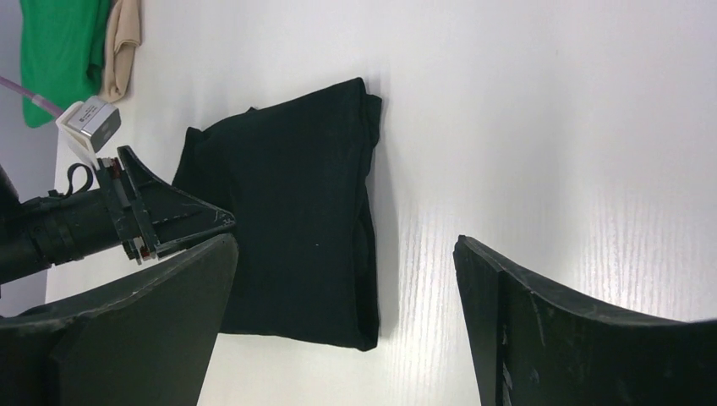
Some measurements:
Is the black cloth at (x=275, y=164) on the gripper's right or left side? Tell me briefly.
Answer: From what I can see, left.
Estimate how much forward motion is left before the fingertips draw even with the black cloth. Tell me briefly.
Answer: Around 180 millimetres forward.
